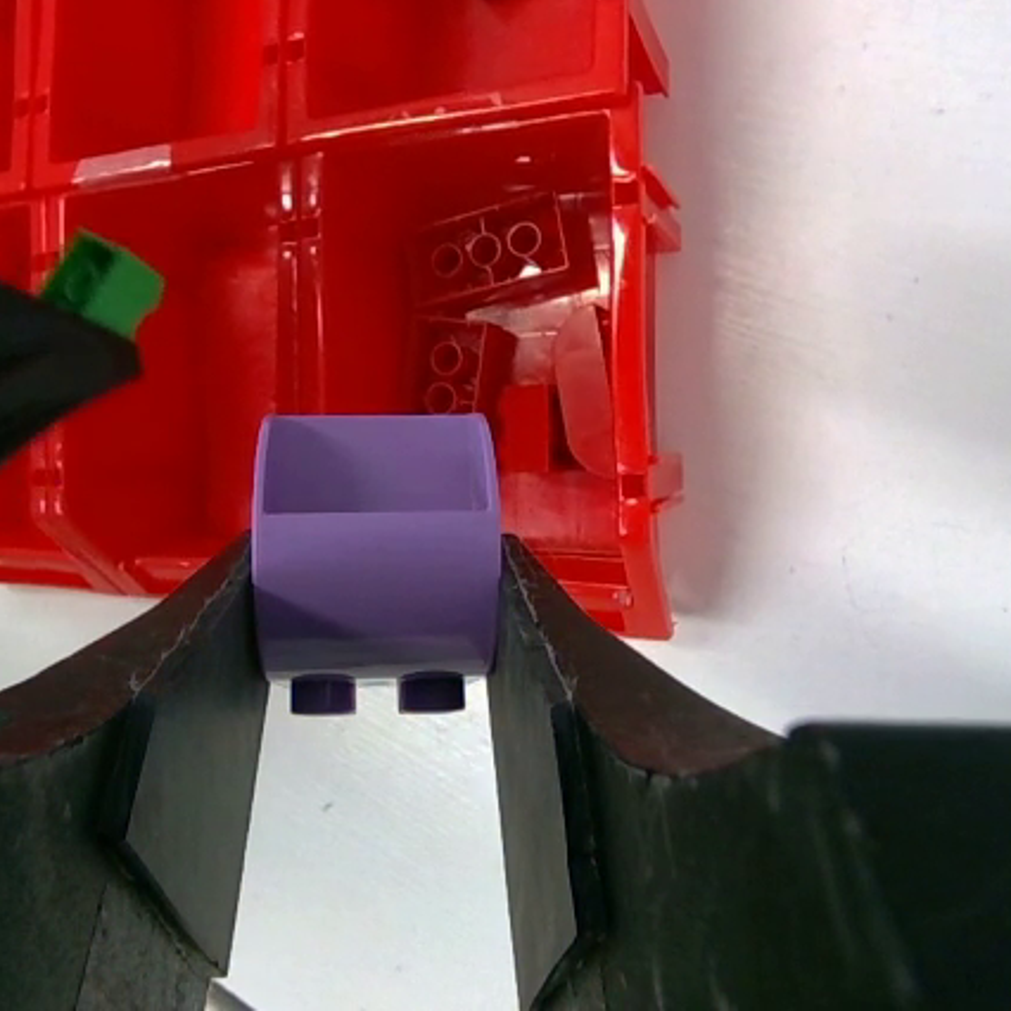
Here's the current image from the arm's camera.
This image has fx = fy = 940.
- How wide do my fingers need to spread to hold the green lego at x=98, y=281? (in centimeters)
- 3.4 centimeters
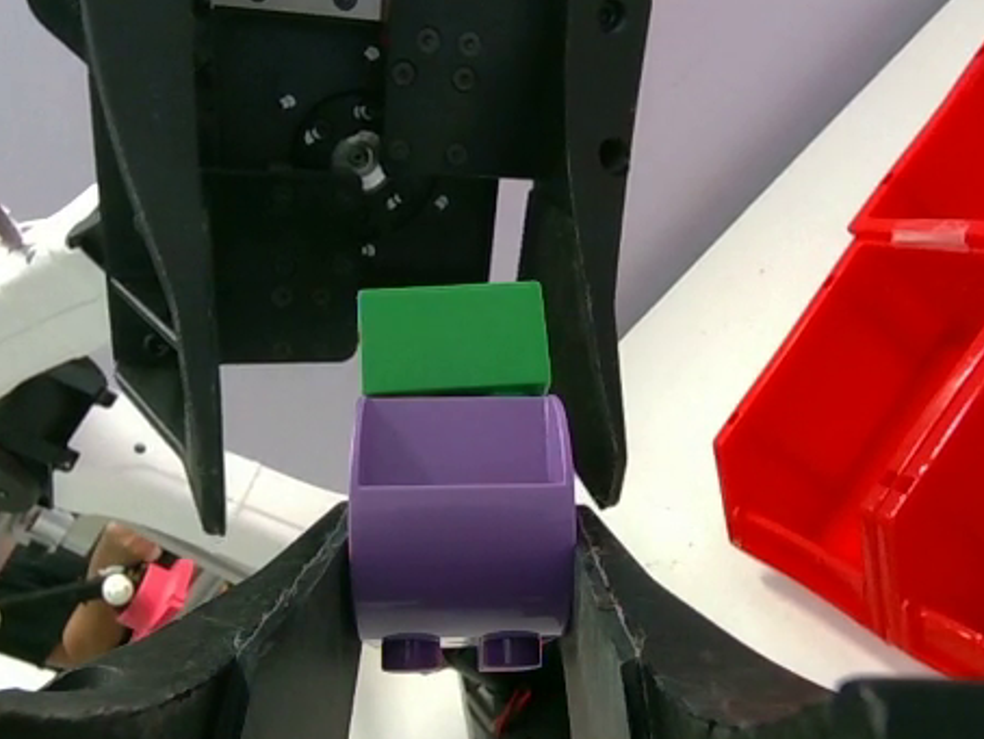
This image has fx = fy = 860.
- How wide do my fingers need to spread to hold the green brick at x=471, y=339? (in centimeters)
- 1.9 centimeters
